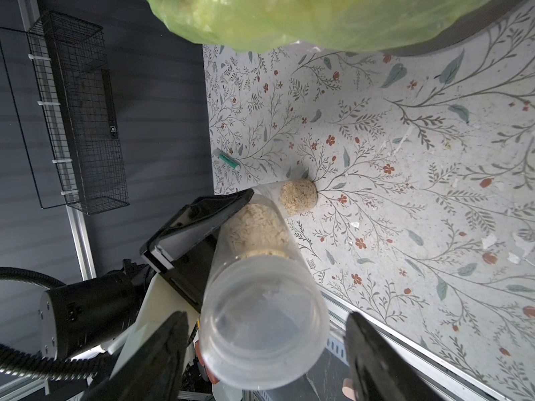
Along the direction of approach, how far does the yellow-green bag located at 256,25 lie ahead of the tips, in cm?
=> Close to 5.4 cm.
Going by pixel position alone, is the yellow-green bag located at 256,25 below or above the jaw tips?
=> In the picture, the yellow-green bag located at 256,25 is above the jaw tips.
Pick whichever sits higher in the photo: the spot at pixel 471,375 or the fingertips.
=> The fingertips are higher in the photo.
